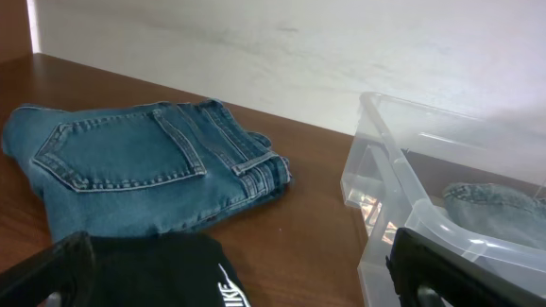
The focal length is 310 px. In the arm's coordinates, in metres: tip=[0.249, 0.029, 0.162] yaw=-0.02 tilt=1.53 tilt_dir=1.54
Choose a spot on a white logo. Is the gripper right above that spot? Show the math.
White logo: pixel (230, 292)
Spot straight below the gripper: below the image
Offset right in the image ~ 0.019 m
Offset up in the image ~ 0.084 m
Image right, in the arm's axes = (cos(yaw), sin(yaw)) = (cos(-0.02), sin(-0.02)) = (1.000, -0.020)
Image up, in the arm's axes = (-sin(yaw), cos(yaw)) = (0.020, 1.000)
Move = offset right * image right + offset up * image up = 0.019 * (1.000, -0.020) + 0.084 * (0.020, 1.000) = (0.021, 0.084) m
Target = tip + move = (0.249, 0.029) + (0.021, 0.084) = (0.270, 0.113) m
Distance to move = sqrt(0.021**2 + 0.084**2) = 0.087 m
Lined up (within 0.02 m)? 0.087 >= 0.02, so no
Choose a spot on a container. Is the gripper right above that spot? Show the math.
Container: pixel (426, 147)
Spot straight below the gripper: below the image
Offset right in the image ~ 0.276 m
Offset up in the image ~ 0.300 m
Image right, in the arm's axes = (cos(yaw), sin(yaw)) = (cos(-0.02), sin(-0.02)) = (1.000, -0.020)
Image up, in the arm's axes = (-sin(yaw), cos(yaw)) = (0.020, 1.000)
Move = offset right * image right + offset up * image up = 0.276 * (1.000, -0.020) + 0.300 * (0.020, 1.000) = (0.282, 0.294) m
Target = tip + move = (0.249, 0.029) + (0.282, 0.294) = (0.531, 0.323) m
Distance to move = sqrt(0.282**2 + 0.294**2) = 0.407 m
Lined up (within 0.02 m)? 0.407 >= 0.02, so no
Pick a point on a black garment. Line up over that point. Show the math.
Black garment: pixel (167, 270)
Spot straight below the gripper: below the image
Offset right in the image ~ -0.032 m
Offset up in the image ~ 0.096 m
Image right, in the arm's axes = (cos(yaw), sin(yaw)) = (cos(-0.02), sin(-0.02)) = (1.000, -0.020)
Image up, in the arm's axes = (-sin(yaw), cos(yaw)) = (0.020, 1.000)
Move = offset right * image right + offset up * image up = -0.032 * (1.000, -0.020) + 0.096 * (0.020, 1.000) = (-0.030, 0.097) m
Target = tip + move = (0.249, 0.029) + (-0.030, 0.097) = (0.219, 0.126) m
Distance to move = sqrt((-0.030)**2 + 0.097**2) = 0.102 m
Lined up before moving (within 0.02 m)? 0.102 >= 0.02, so no
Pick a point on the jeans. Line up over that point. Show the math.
Jeans: pixel (143, 170)
Spot straight below the gripper: below the image
Offset right in the image ~ -0.080 m
Offset up in the image ~ 0.189 m
Image right, in the arm's axes = (cos(yaw), sin(yaw)) = (cos(-0.02), sin(-0.02)) = (1.000, -0.020)
Image up, in the arm's axes = (-sin(yaw), cos(yaw)) = (0.020, 1.000)
Move = offset right * image right + offset up * image up = -0.080 * (1.000, -0.020) + 0.189 * (0.020, 1.000) = (-0.076, 0.191) m
Target = tip + move = (0.249, 0.029) + (-0.076, 0.191) = (0.173, 0.220) m
Distance to move = sqrt((-0.076)**2 + 0.191**2) = 0.206 m
Lined up before moving (within 0.02 m)? 0.206 >= 0.02, so no
